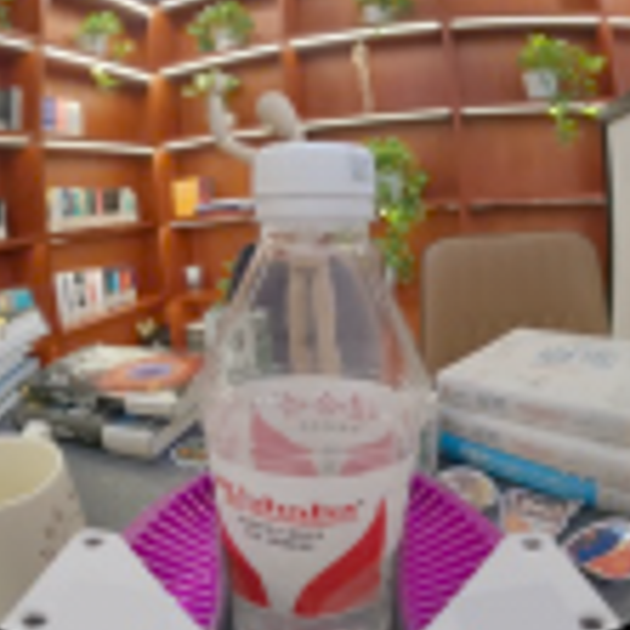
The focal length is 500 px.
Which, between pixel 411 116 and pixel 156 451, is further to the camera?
pixel 411 116

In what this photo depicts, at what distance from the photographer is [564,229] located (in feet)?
7.056

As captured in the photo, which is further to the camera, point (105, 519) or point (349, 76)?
point (349, 76)

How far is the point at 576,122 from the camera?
6.246 feet

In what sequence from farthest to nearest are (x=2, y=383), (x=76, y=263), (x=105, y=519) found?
(x=76, y=263), (x=2, y=383), (x=105, y=519)

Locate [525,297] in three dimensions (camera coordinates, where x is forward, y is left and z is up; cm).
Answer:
(95.4, -42.9, 2.8)

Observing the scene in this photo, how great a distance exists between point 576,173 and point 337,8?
1448 millimetres

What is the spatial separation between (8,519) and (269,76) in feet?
8.447

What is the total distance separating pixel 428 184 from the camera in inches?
88.94

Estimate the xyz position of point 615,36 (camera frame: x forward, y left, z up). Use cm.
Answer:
(179.1, -148.4, 130.3)

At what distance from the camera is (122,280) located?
2.517 meters

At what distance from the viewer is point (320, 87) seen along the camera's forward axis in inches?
91.06

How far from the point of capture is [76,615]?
0.070 m

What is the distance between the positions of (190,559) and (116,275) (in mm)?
2588

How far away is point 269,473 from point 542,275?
982 mm

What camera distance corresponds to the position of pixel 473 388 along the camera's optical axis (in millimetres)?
387

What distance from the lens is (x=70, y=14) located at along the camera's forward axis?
1.995 meters

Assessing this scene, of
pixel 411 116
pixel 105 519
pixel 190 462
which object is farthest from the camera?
pixel 411 116

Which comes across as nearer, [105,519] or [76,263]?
[105,519]

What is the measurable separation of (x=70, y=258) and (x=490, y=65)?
2.245 metres

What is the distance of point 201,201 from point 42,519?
8.368ft

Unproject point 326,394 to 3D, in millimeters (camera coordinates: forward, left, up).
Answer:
(95, -2, -15)

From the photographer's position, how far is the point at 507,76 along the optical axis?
2033 mm
